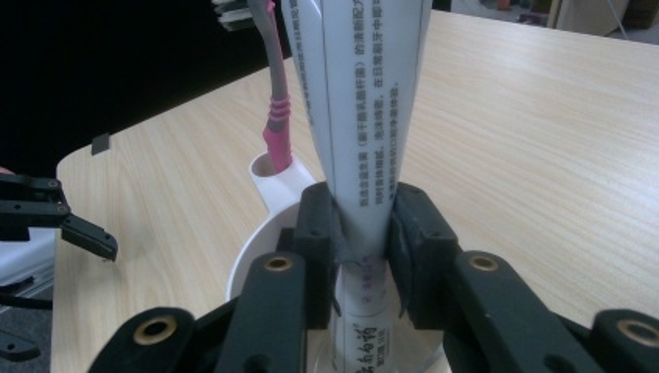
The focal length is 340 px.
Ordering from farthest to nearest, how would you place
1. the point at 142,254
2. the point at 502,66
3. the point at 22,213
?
the point at 502,66 > the point at 142,254 > the point at 22,213

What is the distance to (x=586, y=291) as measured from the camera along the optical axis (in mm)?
186

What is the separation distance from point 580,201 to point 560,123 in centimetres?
9.5

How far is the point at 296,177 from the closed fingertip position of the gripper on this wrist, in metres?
0.052

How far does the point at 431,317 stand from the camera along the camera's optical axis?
3.05 inches

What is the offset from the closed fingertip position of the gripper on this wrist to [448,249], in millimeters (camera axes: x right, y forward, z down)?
(17, -40, 7)

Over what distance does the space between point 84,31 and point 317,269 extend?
2.088ft

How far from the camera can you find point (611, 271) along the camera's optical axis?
0.192 metres

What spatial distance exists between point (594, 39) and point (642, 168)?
23.2 centimetres

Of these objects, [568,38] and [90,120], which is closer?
[568,38]

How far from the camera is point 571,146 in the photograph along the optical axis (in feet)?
0.886

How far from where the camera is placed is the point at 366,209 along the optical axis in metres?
0.085

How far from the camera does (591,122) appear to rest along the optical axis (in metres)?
0.287

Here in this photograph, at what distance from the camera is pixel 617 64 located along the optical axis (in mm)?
344

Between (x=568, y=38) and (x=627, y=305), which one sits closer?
(x=627, y=305)

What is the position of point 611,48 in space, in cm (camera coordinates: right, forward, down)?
(31.0, 36.8, -15.0)

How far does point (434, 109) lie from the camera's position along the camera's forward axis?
343 millimetres

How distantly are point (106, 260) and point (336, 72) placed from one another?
28.2 cm

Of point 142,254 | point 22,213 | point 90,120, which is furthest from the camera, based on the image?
point 90,120

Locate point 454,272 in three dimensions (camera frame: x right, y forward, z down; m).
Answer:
(0.026, 0.069, 0.018)

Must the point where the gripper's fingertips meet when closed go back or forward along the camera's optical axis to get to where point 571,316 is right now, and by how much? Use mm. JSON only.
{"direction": "forward", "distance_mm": 66}

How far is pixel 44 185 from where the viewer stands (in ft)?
0.791

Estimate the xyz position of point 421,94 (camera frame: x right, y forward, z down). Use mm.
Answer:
(102, 371, -101)

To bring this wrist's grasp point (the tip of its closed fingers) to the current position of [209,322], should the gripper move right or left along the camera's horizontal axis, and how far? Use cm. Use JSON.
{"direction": "left", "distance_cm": 3.1}

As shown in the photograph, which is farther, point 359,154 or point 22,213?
point 22,213

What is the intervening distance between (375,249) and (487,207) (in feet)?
0.597

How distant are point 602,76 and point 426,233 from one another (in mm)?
381
